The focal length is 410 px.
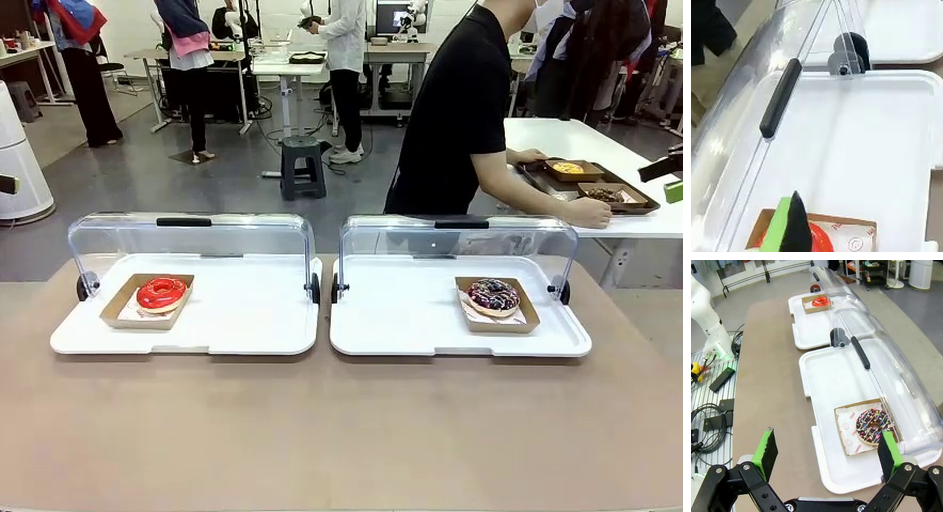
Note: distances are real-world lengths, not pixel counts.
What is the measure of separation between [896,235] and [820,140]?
0.184m

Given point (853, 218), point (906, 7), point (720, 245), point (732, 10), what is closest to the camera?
point (720, 245)

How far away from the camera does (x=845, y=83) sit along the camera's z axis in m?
0.637

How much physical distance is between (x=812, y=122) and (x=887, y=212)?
19.2 centimetres

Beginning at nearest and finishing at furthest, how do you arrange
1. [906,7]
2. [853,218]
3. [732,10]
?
[853,218] < [906,7] < [732,10]

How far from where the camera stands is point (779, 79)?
1.328 feet

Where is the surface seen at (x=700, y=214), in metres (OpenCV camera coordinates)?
(-0.094, 0.072, 0.321)

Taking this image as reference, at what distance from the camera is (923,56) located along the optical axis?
62.6 centimetres

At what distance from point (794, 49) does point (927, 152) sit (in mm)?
220

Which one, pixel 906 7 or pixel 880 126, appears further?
pixel 906 7

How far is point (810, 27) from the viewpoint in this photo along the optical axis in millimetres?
466

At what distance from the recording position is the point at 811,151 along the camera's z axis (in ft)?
1.888

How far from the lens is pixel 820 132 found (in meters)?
0.595

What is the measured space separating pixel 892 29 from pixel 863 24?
0.201 ft

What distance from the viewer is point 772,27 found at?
0.497 m

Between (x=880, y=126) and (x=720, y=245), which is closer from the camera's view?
(x=720, y=245)

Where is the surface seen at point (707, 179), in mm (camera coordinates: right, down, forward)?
(-94, 47, 346)

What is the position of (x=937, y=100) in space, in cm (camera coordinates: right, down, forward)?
(16.7, -3.3, 55.5)

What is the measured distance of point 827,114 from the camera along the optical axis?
2.016ft

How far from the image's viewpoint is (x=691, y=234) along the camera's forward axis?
0.320m

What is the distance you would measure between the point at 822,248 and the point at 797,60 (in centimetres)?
20.2

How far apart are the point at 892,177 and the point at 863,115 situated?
0.118m

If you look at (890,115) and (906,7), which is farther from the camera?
(906,7)
